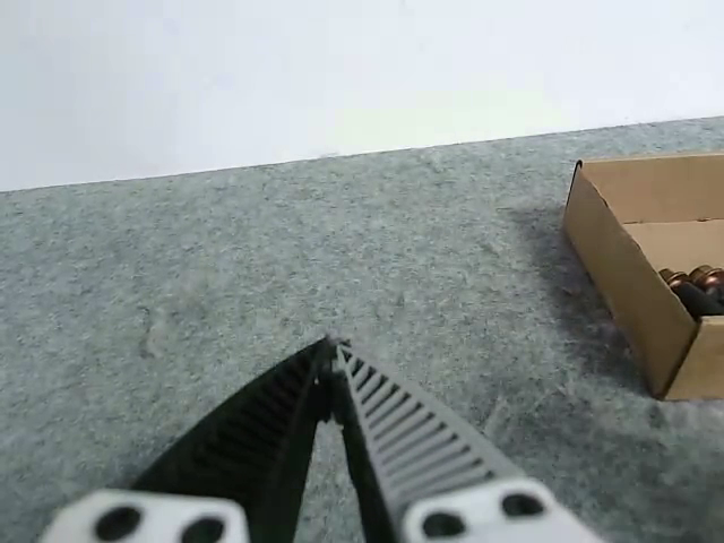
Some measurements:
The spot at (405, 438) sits 0.094 meters from the camera.
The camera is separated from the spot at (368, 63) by 0.413 meters.
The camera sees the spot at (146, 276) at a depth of 0.331 meters.
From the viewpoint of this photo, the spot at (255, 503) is 0.078 meters away.
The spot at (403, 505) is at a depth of 0.078 meters.
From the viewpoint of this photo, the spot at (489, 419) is 0.233 meters away.
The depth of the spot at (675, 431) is 0.223 meters.
